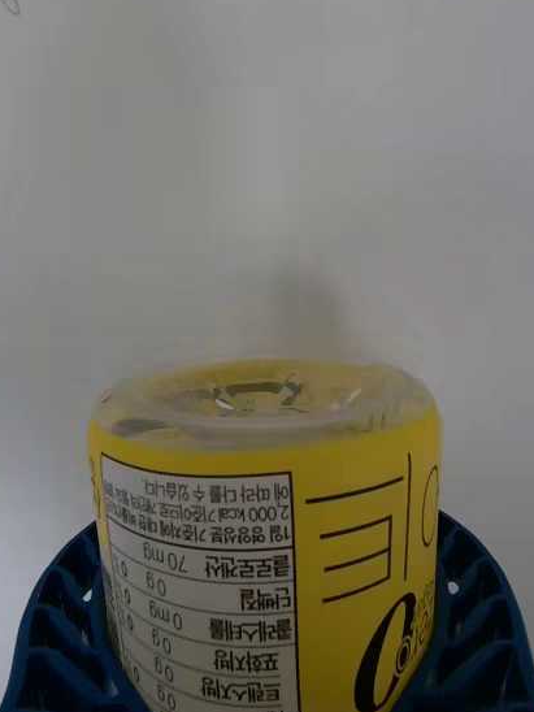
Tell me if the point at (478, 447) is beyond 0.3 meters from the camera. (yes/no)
no
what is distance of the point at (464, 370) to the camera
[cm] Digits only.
13.6
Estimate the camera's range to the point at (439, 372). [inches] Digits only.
5.4
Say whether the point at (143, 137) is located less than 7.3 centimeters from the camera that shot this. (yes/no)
no
